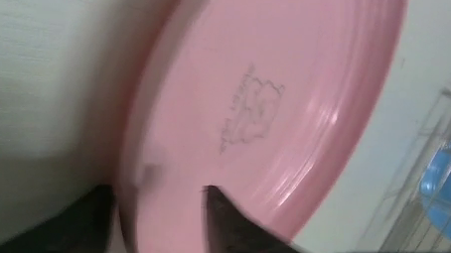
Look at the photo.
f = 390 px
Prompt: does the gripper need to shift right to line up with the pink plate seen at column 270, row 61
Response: yep

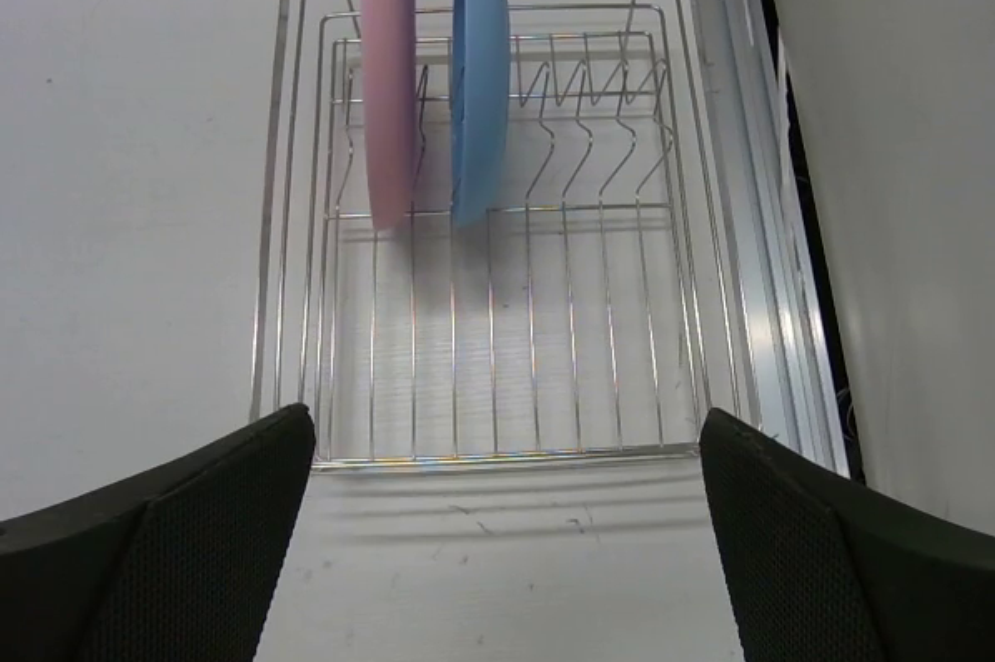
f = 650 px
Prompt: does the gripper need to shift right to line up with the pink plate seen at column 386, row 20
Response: nope

